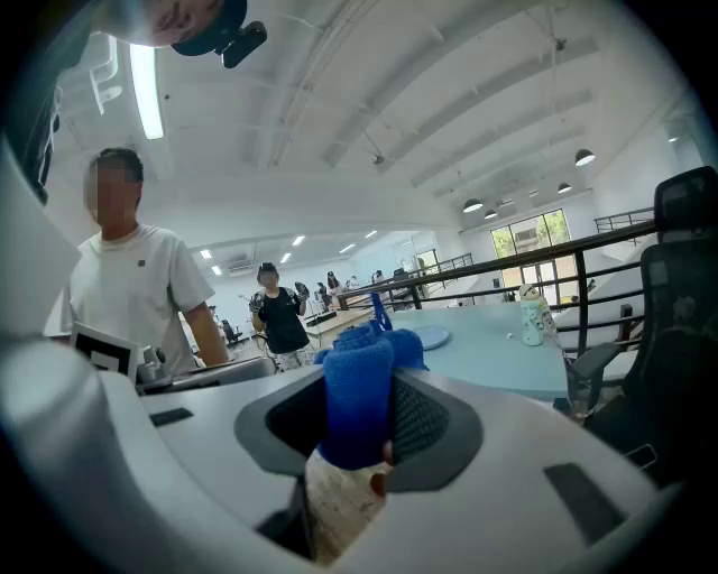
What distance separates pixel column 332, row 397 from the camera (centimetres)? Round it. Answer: 8 centimetres.
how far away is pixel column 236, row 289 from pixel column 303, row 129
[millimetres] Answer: 5882 millimetres.
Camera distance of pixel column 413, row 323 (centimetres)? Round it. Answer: 115 centimetres.
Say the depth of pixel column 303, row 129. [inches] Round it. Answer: 82 inches.
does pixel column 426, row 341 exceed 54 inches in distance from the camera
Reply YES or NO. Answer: NO.
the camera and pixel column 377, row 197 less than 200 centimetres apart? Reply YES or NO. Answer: NO.
